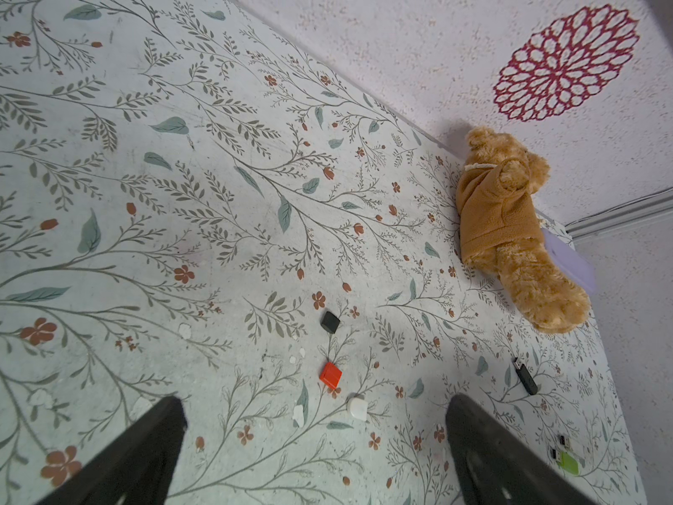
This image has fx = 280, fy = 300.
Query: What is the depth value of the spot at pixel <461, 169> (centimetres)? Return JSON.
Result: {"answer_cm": 54.9}
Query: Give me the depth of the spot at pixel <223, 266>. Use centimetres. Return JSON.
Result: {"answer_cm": 24.9}
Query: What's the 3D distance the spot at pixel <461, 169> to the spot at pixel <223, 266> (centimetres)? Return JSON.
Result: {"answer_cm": 47.9}
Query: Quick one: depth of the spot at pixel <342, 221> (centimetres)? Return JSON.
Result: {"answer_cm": 33.9}
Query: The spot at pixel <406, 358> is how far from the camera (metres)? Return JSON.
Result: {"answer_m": 0.334}
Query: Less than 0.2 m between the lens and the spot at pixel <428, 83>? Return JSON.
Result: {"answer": false}
